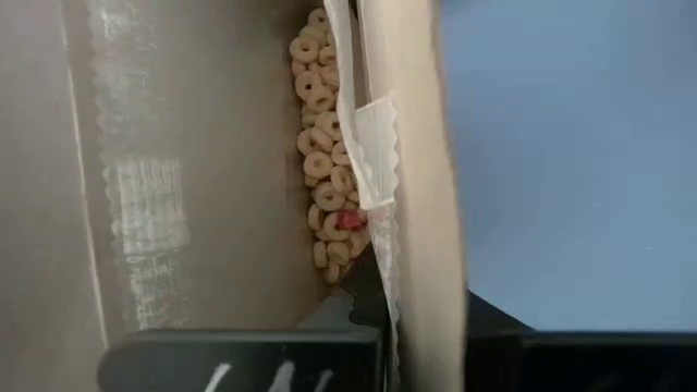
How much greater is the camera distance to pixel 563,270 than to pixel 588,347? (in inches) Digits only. 10.4
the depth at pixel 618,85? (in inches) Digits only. 10.9
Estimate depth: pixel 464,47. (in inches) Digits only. 12.2
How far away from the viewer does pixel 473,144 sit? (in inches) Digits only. 12.4
